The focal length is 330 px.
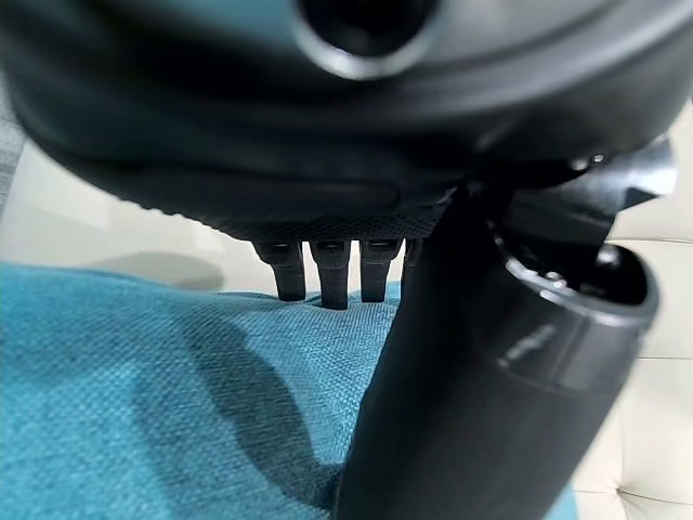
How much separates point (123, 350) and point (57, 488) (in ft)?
0.129

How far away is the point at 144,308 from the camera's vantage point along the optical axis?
0.116 meters

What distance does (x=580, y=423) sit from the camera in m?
0.062

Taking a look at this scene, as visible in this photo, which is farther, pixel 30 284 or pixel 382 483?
pixel 30 284

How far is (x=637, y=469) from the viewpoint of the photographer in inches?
20.60

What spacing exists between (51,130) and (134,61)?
0.075 ft

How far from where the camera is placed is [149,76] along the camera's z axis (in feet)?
0.149

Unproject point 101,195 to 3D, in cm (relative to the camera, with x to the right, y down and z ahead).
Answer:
(-15.4, -4.6, 19.4)

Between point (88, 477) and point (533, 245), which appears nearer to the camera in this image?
point (533, 245)

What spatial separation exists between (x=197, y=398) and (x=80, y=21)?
10.3 cm

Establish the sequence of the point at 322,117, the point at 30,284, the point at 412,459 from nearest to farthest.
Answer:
the point at 322,117
the point at 412,459
the point at 30,284

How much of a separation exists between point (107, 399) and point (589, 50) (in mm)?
142

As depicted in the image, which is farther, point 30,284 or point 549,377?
point 30,284

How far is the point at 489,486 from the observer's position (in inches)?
2.66

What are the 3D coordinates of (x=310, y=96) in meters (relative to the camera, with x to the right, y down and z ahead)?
(-0.008, -0.026, 0.048)

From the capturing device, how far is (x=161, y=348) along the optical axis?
0.113 metres

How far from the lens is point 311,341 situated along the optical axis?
128mm

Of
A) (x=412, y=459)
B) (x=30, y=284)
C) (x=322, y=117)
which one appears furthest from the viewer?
(x=30, y=284)

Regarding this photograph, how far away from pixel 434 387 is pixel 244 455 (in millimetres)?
74

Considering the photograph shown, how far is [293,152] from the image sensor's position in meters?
0.055

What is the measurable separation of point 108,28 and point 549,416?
90mm

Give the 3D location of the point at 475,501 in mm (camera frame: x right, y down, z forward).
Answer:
(24, 48, 69)

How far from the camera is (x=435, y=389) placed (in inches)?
2.68
